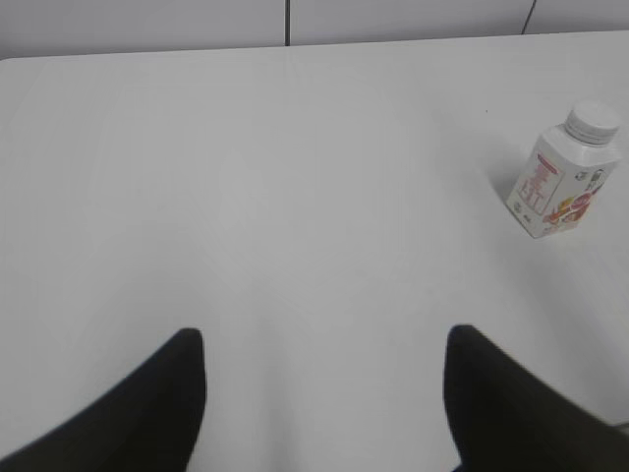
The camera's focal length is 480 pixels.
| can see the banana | no |
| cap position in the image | 592,118 |
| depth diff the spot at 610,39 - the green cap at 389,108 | not in frame |
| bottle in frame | yes |
